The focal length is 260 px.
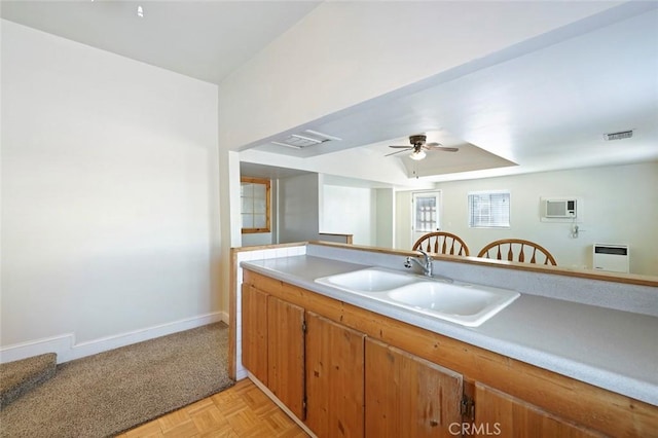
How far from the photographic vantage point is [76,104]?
7.50ft

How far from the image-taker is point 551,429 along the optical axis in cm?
69

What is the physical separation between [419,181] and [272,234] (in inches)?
141

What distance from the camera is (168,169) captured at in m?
2.74

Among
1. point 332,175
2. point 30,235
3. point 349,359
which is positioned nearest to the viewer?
point 349,359

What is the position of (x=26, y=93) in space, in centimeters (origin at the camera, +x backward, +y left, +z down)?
(-209, 239, -99)

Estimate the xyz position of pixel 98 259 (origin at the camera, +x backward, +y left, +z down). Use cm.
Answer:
(-240, 209, 37)

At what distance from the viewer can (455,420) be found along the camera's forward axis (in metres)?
0.86

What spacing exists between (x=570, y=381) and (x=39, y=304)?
3.35 m

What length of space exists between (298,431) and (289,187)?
3467mm

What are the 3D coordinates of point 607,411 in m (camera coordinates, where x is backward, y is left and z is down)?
(-0.64, -0.68, 0.47)

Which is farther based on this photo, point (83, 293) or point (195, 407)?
point (83, 293)

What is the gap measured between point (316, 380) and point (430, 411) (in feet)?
2.13

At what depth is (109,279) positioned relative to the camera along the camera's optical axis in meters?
2.46

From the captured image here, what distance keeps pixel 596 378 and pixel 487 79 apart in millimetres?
1747

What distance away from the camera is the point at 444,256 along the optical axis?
159 cm

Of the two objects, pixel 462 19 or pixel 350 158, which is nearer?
pixel 462 19

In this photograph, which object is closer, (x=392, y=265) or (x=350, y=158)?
(x=392, y=265)

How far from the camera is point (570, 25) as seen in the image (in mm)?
836

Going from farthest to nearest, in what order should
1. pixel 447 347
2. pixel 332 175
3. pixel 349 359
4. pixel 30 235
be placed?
pixel 332 175
pixel 30 235
pixel 349 359
pixel 447 347

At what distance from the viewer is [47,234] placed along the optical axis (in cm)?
218

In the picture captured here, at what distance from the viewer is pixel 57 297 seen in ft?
7.30

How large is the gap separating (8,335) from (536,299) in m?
3.55
